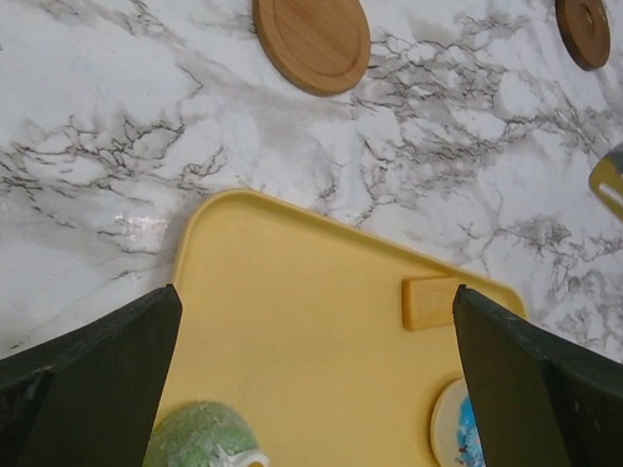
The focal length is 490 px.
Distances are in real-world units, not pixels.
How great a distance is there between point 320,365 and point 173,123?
16.2 centimetres

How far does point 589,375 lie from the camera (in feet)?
0.257

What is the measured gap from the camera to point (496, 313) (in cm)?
11.6

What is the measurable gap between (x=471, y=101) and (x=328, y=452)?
30.4 centimetres

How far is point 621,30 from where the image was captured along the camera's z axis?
0.628 m

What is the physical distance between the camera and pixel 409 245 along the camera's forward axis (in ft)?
1.160

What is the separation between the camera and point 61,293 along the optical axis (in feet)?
0.732

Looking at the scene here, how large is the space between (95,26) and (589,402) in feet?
0.856

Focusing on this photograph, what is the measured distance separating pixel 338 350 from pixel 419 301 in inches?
2.83

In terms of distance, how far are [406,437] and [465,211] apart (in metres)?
0.183

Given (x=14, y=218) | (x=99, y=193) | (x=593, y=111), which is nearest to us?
(x=14, y=218)

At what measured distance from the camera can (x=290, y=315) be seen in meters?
0.287

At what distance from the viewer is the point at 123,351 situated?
0.114 m

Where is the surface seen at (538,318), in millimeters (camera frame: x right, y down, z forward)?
(212, 79, 443)

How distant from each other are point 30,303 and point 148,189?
7.4cm

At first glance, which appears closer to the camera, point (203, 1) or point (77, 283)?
point (77, 283)

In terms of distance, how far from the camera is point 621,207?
0.803 ft

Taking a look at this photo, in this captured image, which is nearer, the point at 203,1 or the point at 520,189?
the point at 203,1

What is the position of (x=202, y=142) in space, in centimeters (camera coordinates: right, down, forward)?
(-5.9, -4.9, 27.0)

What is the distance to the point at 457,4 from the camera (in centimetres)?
41.9

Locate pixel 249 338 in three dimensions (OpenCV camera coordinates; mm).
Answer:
(-34, 58, 271)

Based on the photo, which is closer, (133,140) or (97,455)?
(97,455)

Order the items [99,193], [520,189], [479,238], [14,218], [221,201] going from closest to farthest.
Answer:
[14,218]
[99,193]
[221,201]
[479,238]
[520,189]
